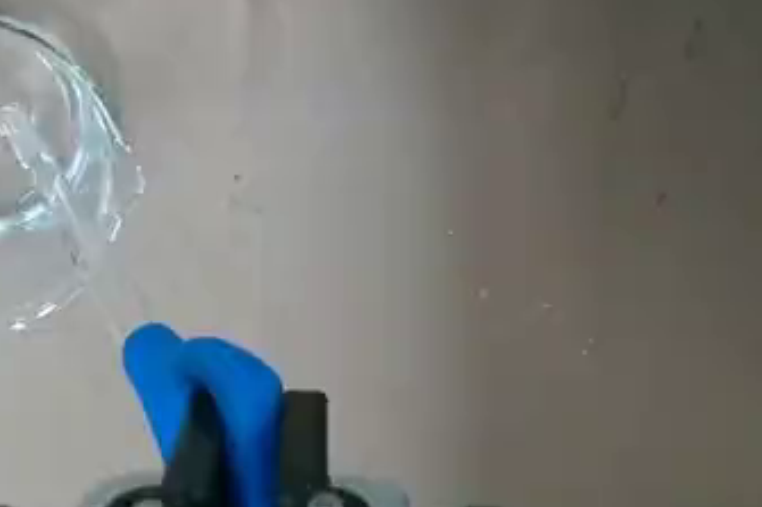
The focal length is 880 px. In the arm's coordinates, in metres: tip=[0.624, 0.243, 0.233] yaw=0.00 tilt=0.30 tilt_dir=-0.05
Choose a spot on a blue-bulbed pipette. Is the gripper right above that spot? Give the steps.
Blue-bulbed pipette: pixel (196, 376)
Spot straight below the gripper: (133, 188)
Offset right in the picture ≈ -0.011 m (measured parallel to the ground, though from here the point appears right of the landing spot)
Offset up in the picture ≈ 0.012 m (measured parallel to the ground, though from here the point appears below the landing spot)
Picture right, in the arm's axes = (cos(yaw), sin(yaw)) = (cos(0.00), sin(0.00)) = (1.000, 0.000)
Picture up, in the arm's axes = (-sin(yaw), cos(yaw)) = (0.000, 1.000)
Move = offset right × picture right + offset up × picture up = -0.011 × (1.000, 0.000) + 0.012 × (0.000, 1.000) = (-0.011, 0.012) m
New position = tip + move = (0.624, 0.243) + (-0.011, 0.012) = (0.613, 0.255) m
Length of the move = √((-0.011)² + 0.012²) = 0.016 m
Lined up (within 0.02 m)? 0.016 < 0.02, so yes
